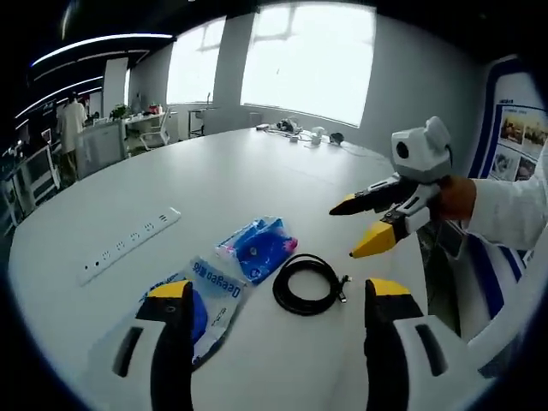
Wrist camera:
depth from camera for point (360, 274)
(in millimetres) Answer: Approximately 305 millimetres
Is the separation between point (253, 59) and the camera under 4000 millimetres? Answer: Yes
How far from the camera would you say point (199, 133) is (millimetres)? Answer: Approximately 2642 millimetres
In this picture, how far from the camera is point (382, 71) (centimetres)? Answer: Approximately 136.6 centimetres
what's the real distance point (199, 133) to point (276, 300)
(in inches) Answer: Approximately 120.2 inches
